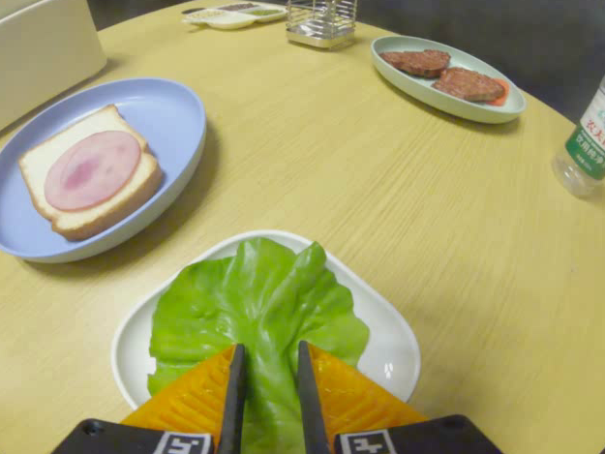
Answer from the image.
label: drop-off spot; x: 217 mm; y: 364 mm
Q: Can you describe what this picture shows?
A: A gripper with orange fingers is over a green leaf on a white dish, on a wooden table that also holds bread with a slice of meat on a blue plate, browned meat pieces on another dish, and a plastic bottle.
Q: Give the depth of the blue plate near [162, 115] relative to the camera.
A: Maybe 25.2 cm.
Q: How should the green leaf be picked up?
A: Grip it gently so that the soft leaf doesn't tear or get crushed.
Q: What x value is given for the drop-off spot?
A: The x value for the drop-off spot is 217 mm.
